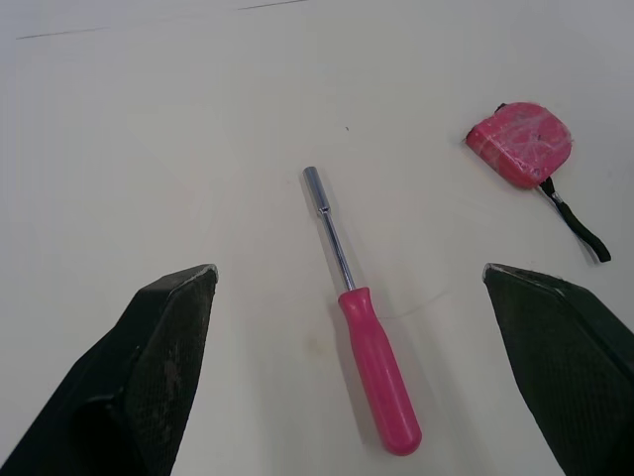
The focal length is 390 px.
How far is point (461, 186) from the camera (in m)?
0.270
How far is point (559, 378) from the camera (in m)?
0.073
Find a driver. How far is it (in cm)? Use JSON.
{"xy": [363, 336], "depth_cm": 21.3}
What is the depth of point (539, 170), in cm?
25.8
